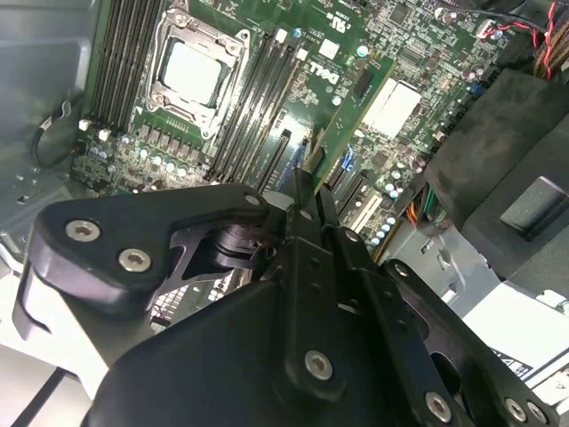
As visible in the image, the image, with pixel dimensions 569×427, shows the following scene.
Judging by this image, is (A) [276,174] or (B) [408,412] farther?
(A) [276,174]

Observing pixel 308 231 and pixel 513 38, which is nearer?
pixel 308 231

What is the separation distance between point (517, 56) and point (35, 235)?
12.13 inches

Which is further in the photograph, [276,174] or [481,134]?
[276,174]

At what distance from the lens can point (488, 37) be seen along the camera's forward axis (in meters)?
0.27

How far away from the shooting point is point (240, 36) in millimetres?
286

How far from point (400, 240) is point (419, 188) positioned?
56 mm

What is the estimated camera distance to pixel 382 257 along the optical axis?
358mm

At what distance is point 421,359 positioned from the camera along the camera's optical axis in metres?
0.08

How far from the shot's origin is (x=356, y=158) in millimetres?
326

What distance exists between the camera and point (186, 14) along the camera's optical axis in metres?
0.28

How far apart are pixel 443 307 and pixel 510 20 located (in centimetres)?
25.5

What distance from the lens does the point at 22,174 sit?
298 mm

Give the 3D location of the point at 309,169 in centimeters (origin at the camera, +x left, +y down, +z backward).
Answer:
(-1.3, -2.0, -16.9)

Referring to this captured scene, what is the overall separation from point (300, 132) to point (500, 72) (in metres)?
0.17

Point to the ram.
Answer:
[360,97]

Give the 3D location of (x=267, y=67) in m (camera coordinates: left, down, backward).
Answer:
(0.013, -0.121, -0.293)

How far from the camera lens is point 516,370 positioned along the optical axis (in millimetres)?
228
